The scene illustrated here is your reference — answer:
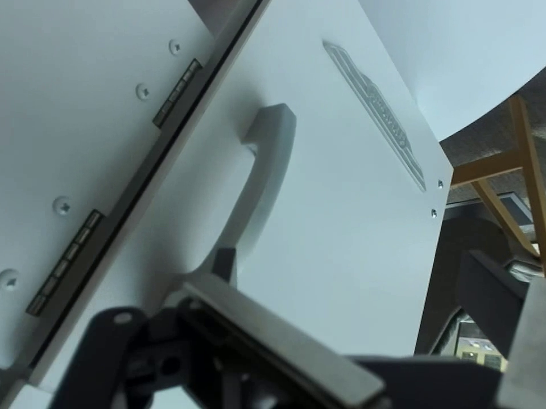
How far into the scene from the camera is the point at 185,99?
0.703ft

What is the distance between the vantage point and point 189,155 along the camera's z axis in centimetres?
19.8

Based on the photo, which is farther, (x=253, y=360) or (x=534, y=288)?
(x=534, y=288)

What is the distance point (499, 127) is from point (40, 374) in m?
1.525

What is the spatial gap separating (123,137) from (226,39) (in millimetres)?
95

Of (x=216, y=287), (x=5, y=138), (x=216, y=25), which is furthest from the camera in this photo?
(x=216, y=25)

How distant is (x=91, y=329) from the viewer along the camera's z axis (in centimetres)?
9.6

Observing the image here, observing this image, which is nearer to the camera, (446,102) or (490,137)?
(446,102)

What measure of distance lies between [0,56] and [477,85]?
397 mm

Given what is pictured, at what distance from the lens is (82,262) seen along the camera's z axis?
0.169m

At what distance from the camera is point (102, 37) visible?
0.592 ft

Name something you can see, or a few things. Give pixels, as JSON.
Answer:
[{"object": "handle", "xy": [262, 182]}]

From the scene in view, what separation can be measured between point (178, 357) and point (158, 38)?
15.7 cm

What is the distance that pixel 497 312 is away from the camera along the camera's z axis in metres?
0.139

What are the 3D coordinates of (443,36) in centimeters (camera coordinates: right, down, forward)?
(15.2, -15.0, 37.5)

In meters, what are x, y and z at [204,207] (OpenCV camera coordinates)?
(-0.033, 0.001, 0.201)

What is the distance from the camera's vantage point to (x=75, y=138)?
6.69 inches

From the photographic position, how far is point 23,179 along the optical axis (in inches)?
6.06
